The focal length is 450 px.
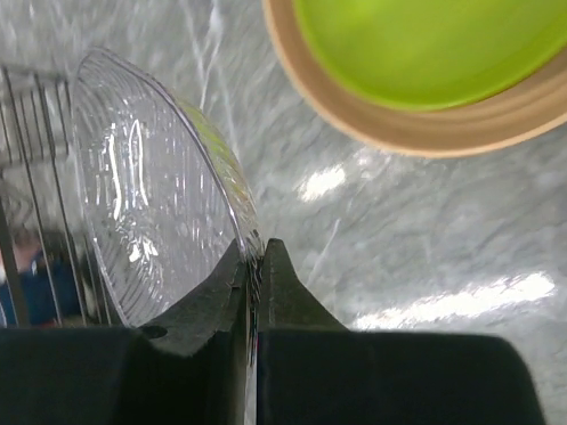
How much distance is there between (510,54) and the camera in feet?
0.600

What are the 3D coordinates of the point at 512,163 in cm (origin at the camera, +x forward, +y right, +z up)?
(22.2, 11.3, 2.4)

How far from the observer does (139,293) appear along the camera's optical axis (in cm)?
19.2

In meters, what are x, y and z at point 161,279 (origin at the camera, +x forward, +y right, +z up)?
(0.185, -0.051, -0.028)

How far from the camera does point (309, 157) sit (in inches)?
11.63

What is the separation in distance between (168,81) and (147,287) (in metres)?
0.228

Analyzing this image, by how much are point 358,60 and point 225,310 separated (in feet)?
0.573

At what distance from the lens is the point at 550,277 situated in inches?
8.79

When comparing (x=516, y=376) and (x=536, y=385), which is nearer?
(x=516, y=376)

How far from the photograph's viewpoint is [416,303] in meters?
0.272

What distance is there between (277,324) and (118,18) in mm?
392

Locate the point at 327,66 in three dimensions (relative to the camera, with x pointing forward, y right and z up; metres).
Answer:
(0.232, 0.023, 0.076)

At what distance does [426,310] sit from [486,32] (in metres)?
0.158

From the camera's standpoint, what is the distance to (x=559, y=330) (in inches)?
8.92

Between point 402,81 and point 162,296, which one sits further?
point 402,81

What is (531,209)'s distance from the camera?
221mm

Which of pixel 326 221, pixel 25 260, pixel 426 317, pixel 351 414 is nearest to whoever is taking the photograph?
pixel 351 414

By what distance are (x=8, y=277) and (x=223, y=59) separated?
25.9 cm

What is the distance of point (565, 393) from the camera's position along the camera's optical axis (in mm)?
232

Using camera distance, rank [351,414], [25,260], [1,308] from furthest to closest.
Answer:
1. [25,260]
2. [1,308]
3. [351,414]

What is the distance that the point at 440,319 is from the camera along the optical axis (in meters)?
0.265

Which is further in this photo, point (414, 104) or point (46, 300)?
point (46, 300)

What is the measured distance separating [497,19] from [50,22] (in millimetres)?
454
